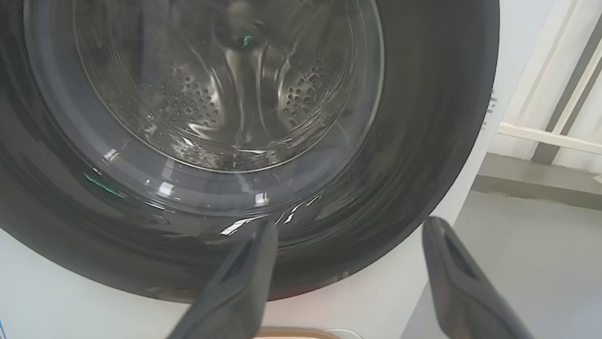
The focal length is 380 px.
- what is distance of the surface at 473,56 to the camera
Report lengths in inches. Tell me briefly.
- The distance between the lens and the surface at 473,56 is 11.7 inches.
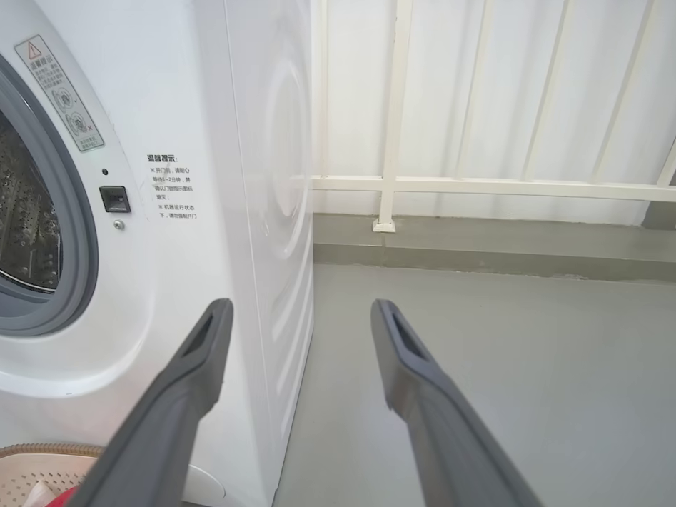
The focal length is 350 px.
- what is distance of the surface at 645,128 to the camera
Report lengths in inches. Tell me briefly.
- The distance between the lens and the surface at 645,128 is 40.0 inches.
